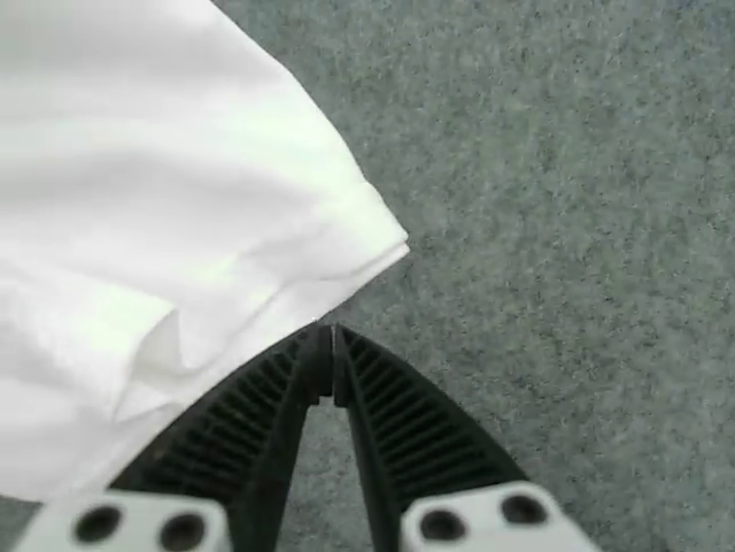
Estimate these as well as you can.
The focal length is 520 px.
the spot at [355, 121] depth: 6.6in
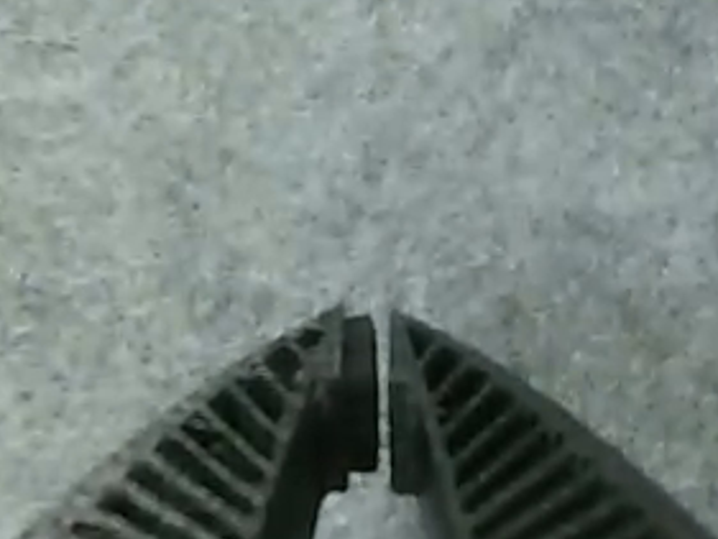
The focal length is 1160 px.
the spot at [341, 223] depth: 5.7in
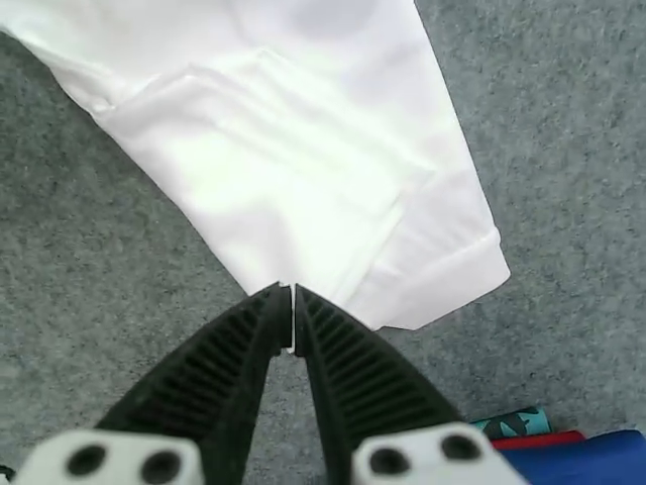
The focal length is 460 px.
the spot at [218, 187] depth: 8.0in
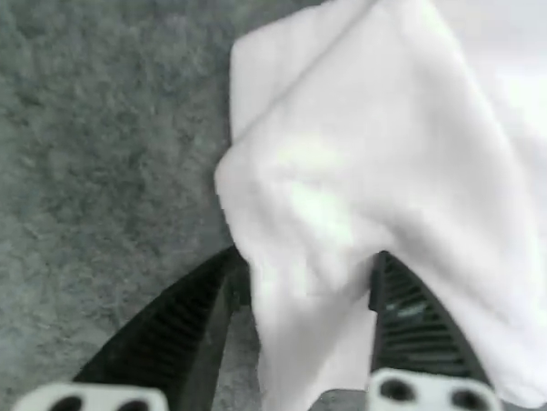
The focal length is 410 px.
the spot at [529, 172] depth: 4.0in
